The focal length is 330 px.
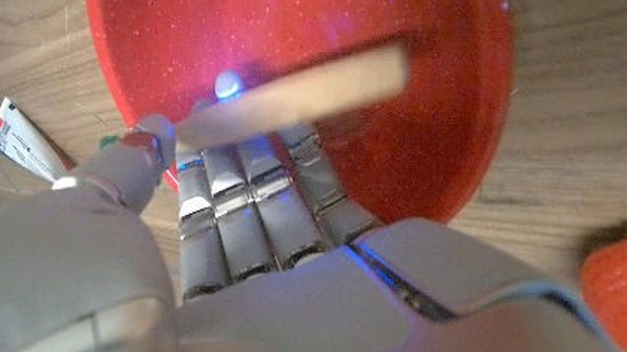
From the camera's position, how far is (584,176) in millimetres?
159

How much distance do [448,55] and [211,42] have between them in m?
0.118

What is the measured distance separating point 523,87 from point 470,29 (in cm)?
6.4

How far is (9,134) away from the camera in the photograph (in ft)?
1.024

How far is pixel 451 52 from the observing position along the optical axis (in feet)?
0.394

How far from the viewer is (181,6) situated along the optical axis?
163mm

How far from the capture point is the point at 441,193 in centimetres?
12.4

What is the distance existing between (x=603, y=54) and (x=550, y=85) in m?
0.015

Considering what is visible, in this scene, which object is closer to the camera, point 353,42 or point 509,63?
point 509,63

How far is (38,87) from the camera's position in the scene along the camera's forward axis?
0.285 meters

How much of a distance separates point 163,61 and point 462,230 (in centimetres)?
17.8

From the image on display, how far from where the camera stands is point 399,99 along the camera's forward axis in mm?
159

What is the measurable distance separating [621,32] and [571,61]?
0.042 feet

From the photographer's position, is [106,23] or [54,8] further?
[54,8]

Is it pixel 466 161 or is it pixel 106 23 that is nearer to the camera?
pixel 466 161

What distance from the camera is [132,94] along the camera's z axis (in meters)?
0.162

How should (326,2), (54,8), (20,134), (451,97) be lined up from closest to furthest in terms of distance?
1. (451,97)
2. (326,2)
3. (54,8)
4. (20,134)

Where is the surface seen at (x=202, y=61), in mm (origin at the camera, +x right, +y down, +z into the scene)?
(-63, -59, 182)

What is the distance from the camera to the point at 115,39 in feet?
0.483

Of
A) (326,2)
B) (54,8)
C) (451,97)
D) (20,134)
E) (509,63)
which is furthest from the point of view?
(20,134)

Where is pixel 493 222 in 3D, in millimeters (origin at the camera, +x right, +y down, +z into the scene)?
(85, 22, 185)

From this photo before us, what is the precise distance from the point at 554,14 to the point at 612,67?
2.6 cm

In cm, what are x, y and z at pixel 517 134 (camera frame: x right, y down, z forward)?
(8.0, -1.5, 15.9)
